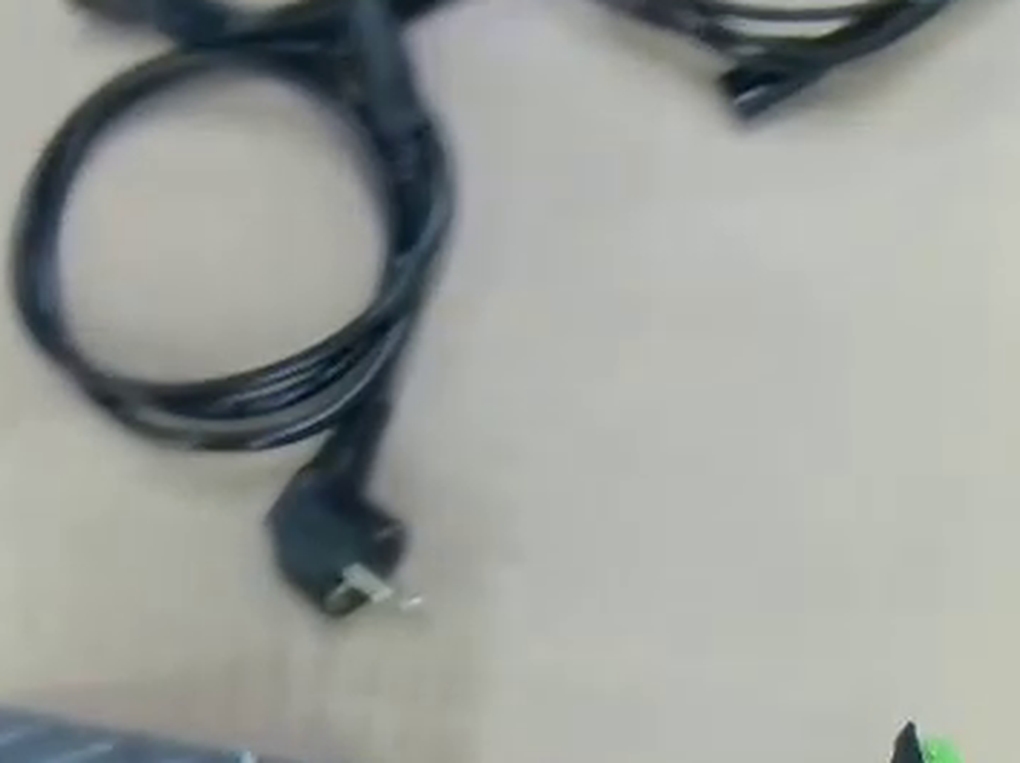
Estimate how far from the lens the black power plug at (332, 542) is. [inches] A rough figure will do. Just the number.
12
